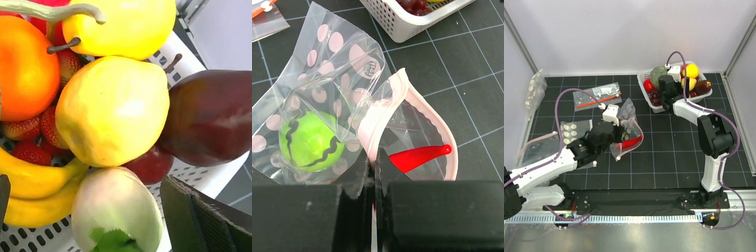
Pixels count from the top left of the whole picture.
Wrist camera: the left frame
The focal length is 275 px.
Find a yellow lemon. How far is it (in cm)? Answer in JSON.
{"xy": [111, 110], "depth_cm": 16.8}
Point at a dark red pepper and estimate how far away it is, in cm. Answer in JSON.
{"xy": [220, 114], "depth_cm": 18.5}
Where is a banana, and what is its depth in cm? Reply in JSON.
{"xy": [31, 188], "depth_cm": 20.0}
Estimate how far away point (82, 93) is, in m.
0.174
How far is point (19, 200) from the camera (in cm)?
20.3
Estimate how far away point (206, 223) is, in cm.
9.5
